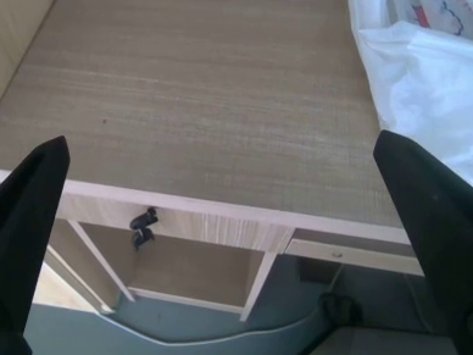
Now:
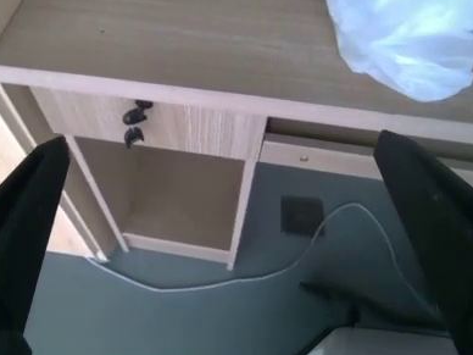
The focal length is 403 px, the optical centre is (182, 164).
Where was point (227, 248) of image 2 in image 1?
[241, 305]
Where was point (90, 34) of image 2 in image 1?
[91, 126]
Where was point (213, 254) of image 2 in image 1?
[226, 308]
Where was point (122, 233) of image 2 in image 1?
[127, 287]
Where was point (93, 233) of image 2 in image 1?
[96, 291]
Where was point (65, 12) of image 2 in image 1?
[61, 96]
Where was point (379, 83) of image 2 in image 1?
hidden
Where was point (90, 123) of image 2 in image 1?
[93, 214]
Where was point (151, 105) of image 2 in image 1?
[164, 210]
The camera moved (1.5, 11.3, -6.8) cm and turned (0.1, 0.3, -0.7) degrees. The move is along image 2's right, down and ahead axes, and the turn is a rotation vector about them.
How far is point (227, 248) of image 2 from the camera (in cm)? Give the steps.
Match in image 1: (241, 305)
Lens distortion: small
With the camera's turn undone = (241, 305) rotated by (-0.1, -0.3, 0.7) degrees = (237, 306)
Parallax in y = 306 − 248 = 58 px
Pixels from centre = 306 − 164 = 142 px
Depth = (focal length × move down − pixels from centre × move ahead) ÷ parallax = (403 × 11.3 − 142 × (-6.8)) ÷ 58 = (4553.9 − (-965.6)) ÷ 58 = 5519.5 ÷ 58 = 95.2 cm
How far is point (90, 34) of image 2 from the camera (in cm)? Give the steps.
Match in image 1: (91, 126)
Lens distortion: small
With the camera's turn undone = (91, 126) rotated by (-0.1, -0.3, 0.7) degrees = (89, 126)
Parallax in y = 126 − 34 = 92 px
Pixels from centre = 126 − 164 = -38 px
Depth = (focal length × move down − pixels from centre × move ahead) ÷ parallax = (403 × 11.3 − (-38) × (-6.8)) ÷ 92 = (4553.9 − 258.4) ÷ 92 = 4295.5 ÷ 92 = 46.7 cm
